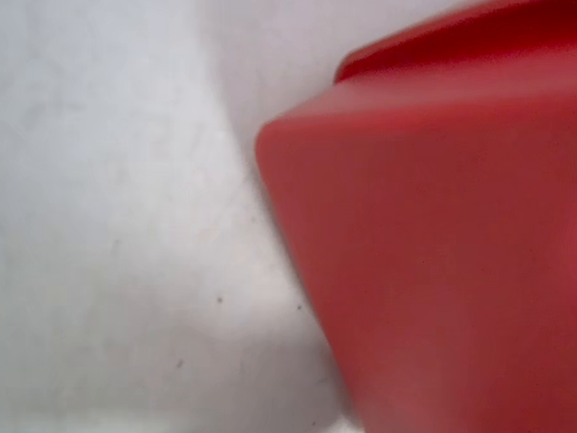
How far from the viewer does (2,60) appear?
6.2 cm

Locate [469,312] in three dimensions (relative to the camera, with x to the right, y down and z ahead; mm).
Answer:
(28, 14, 62)

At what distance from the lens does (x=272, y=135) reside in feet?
0.26

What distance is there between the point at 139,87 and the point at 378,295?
0.05 meters

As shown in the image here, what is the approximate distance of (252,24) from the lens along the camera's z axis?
8.3 centimetres

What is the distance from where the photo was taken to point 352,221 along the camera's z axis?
0.240 ft

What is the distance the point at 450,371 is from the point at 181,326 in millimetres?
49

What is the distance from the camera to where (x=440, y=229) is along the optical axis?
0.06 metres

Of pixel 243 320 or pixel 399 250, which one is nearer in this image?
pixel 399 250

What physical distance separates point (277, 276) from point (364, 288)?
0.068 ft

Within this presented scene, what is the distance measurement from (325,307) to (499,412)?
0.04 meters

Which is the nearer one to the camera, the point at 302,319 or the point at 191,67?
the point at 191,67

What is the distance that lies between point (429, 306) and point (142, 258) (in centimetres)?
4.8

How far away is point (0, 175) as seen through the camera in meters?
0.06

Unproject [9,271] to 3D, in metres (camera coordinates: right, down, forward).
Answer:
(-0.037, 0.007, 0.064)

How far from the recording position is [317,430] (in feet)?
0.34

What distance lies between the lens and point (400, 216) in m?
0.06

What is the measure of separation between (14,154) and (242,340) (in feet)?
0.16

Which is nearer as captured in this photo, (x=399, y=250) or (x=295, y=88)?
(x=399, y=250)

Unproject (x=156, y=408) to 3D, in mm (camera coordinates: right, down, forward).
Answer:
(-23, 33, 78)

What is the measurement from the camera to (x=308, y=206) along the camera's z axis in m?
0.08
